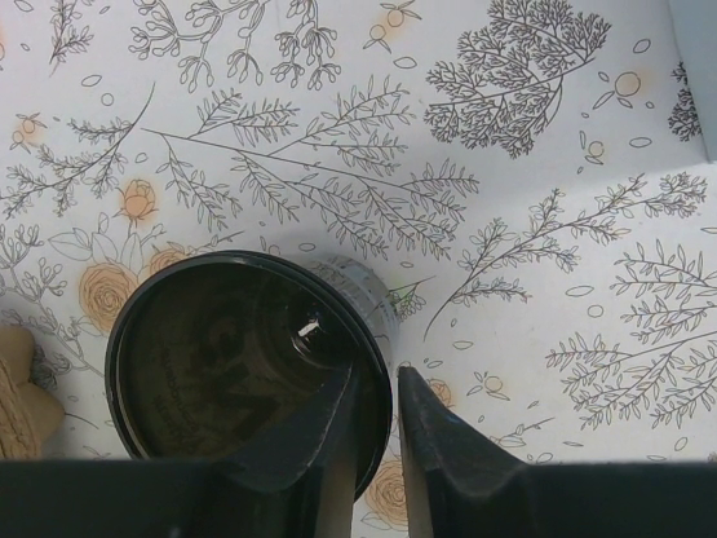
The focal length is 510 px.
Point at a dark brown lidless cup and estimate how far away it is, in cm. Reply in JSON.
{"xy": [228, 339], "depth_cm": 20.2}
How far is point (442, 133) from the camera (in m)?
0.21
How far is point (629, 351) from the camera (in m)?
0.22
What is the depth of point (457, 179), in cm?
21.6
